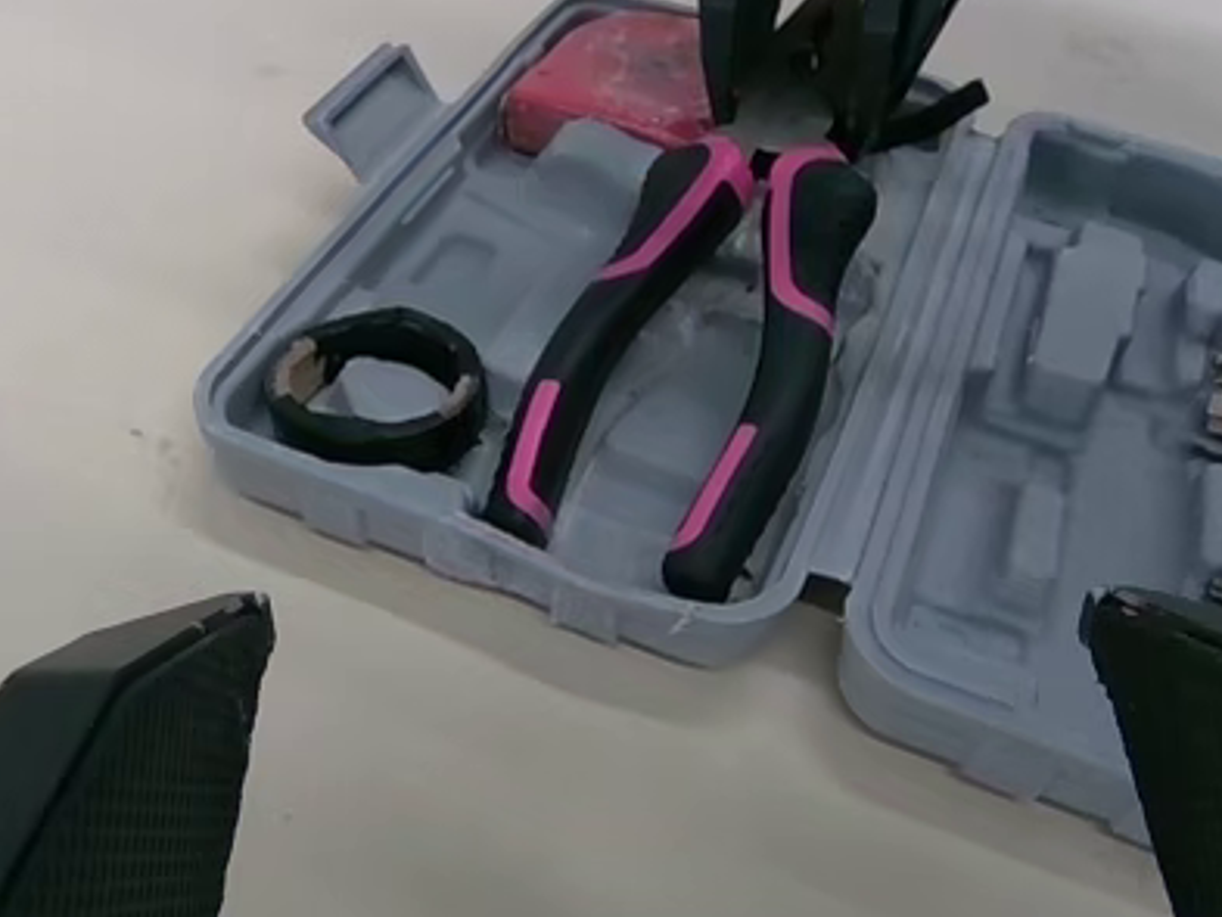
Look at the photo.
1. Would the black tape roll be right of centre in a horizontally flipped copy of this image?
yes
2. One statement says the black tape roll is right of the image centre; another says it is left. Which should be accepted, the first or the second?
the second
